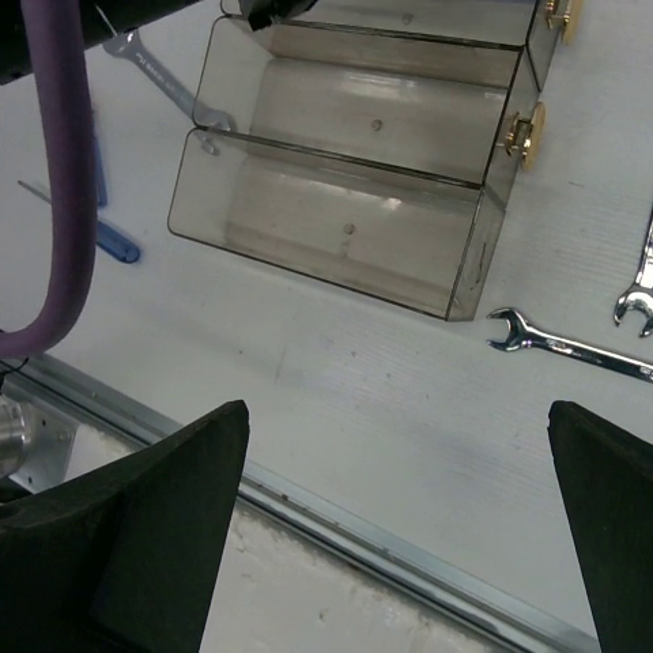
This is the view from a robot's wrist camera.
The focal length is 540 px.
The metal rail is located 0.279m from the end effector's fingertips.
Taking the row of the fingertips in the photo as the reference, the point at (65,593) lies below it.
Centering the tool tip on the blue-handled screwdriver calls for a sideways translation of 0.258m left.
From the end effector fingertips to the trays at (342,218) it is 0.276m.
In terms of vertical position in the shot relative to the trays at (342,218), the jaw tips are further down.
